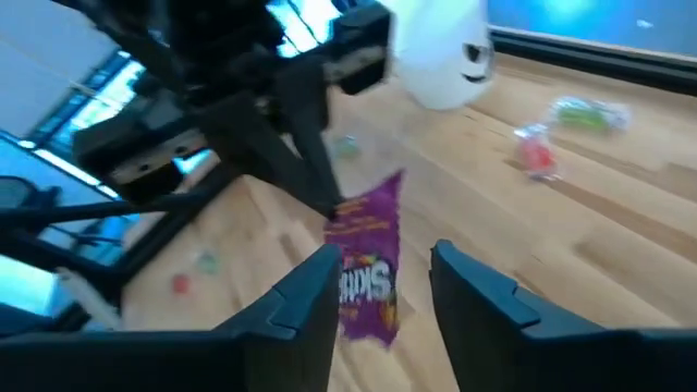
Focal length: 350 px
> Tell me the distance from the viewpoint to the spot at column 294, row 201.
Depth: 54 centimeters.
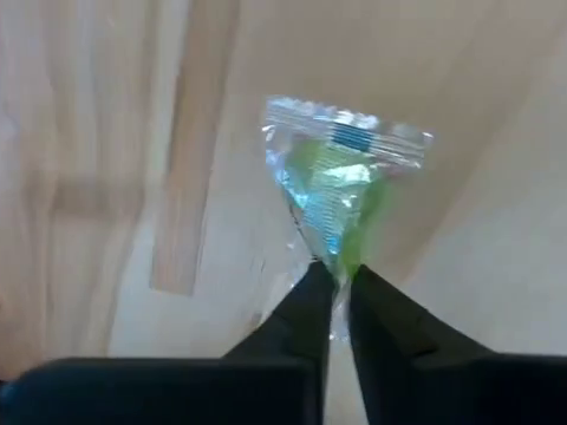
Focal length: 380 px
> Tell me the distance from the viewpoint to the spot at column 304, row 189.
Depth: 11 centimeters.
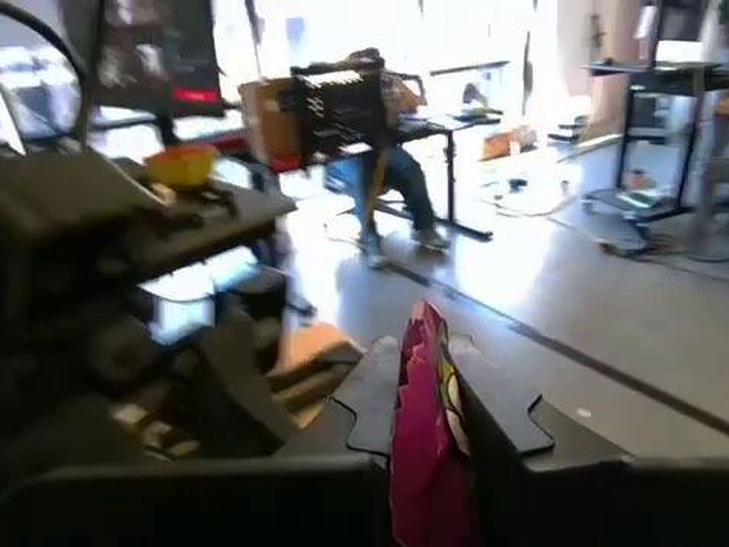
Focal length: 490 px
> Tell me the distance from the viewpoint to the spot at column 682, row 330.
Depth: 221 centimeters.
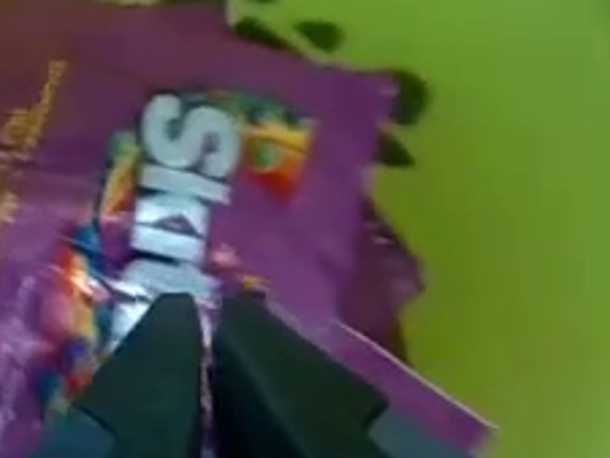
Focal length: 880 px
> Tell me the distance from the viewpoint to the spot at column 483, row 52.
Depth: 13 centimeters.
